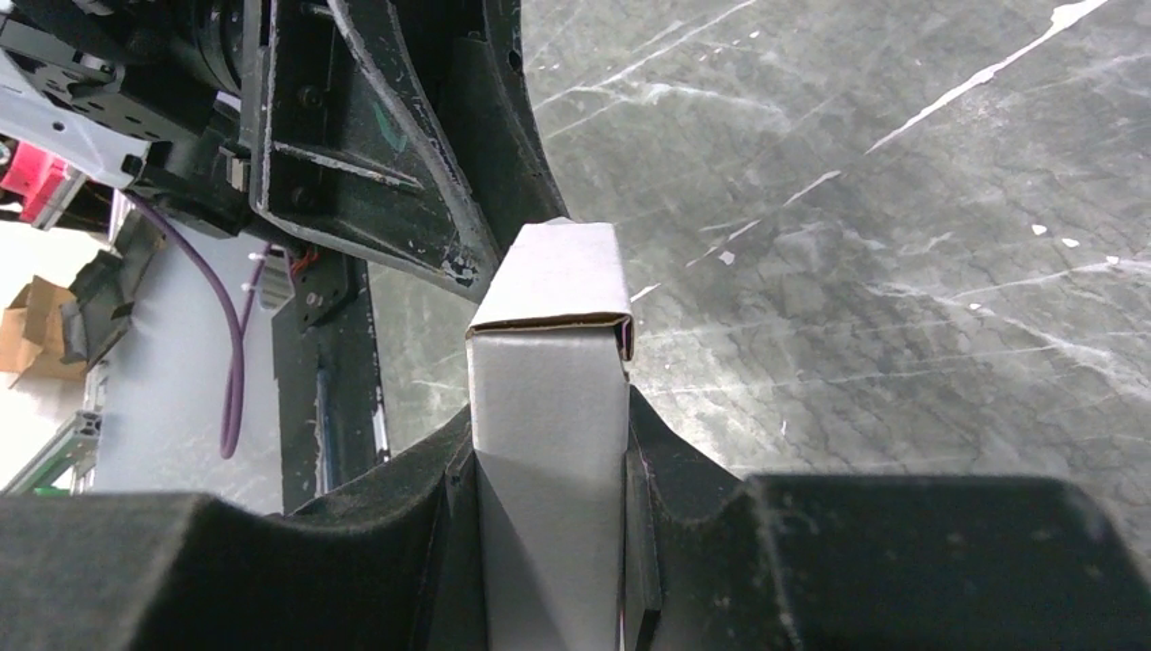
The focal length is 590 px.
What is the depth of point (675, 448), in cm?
9.8
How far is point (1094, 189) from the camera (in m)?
0.210
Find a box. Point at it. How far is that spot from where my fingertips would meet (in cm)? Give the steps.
Where the fingertips would meet: pixel (563, 396), depth ~ 14.9 cm
Box: pixel (549, 332), depth ~ 8.9 cm
Ahead = object depth - fingertip depth = 8.9 - 14.9 = -6.0 cm
Right of the fingertips ~ 0.0 cm
Down from the fingertips ~ -1.7 cm
Total distance = sqrt(ahead**2 + right**2 + down**2) = sqrt((-6.0)**2 + 0.0**2 + (-1.7)**2) = 6.2 cm
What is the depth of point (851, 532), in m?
0.032
